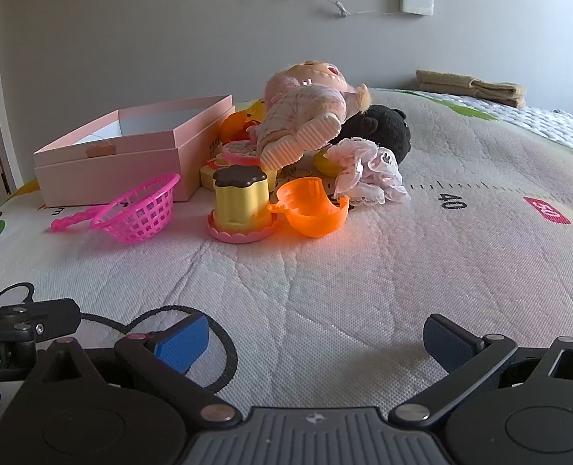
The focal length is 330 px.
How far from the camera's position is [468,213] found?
243 millimetres

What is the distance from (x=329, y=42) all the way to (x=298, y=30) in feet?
0.41

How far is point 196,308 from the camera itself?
17.7 cm

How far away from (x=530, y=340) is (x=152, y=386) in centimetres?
17.1

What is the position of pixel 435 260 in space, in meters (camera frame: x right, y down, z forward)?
(0.096, 0.018, 0.198)

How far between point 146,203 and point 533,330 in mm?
255

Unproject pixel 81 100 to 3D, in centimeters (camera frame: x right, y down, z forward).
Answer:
(-89.6, -56.4, 113.6)

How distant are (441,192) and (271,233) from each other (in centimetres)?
16.5

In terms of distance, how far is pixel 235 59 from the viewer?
43.57 inches

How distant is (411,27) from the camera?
3.364 ft

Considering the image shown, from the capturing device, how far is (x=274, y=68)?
1.13 meters

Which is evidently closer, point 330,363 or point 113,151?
point 330,363

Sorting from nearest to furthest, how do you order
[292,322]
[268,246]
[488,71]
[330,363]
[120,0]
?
[330,363] → [292,322] → [268,246] → [120,0] → [488,71]

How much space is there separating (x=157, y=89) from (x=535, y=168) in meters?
1.26

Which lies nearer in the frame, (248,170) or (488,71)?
(248,170)

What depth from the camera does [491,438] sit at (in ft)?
0.13

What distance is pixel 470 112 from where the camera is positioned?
1.637 feet

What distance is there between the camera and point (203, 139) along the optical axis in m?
0.32

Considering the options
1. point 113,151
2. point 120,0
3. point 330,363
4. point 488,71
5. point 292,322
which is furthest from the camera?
point 488,71

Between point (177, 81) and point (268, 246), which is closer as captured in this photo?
point (268, 246)

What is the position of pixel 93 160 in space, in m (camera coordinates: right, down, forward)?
(-0.192, -0.071, 0.280)

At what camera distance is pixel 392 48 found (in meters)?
1.07

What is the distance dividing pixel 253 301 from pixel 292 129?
0.13 m
